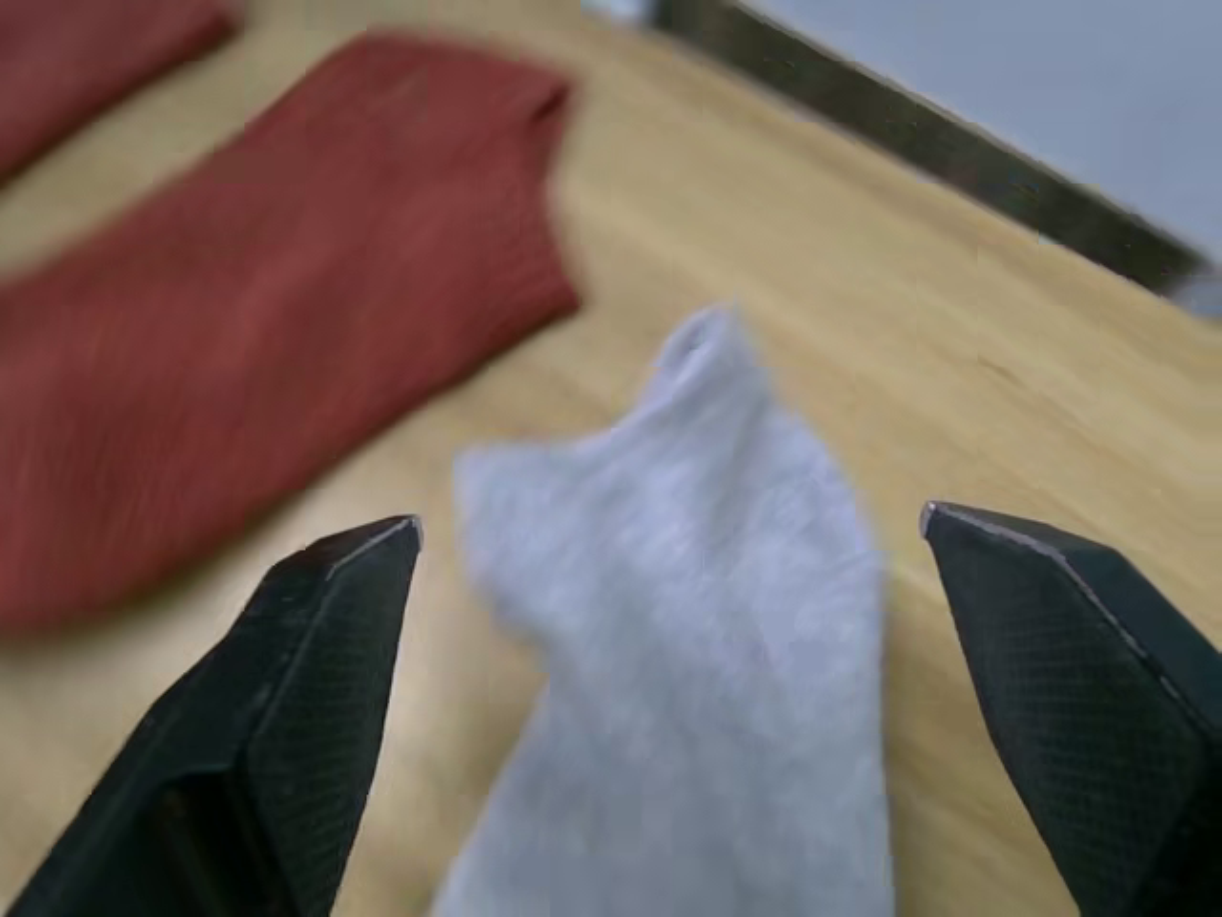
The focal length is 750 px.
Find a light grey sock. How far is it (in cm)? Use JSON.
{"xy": [684, 558], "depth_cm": 13.6}
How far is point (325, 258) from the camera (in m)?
0.162
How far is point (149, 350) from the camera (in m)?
0.148
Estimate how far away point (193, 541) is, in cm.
14.2
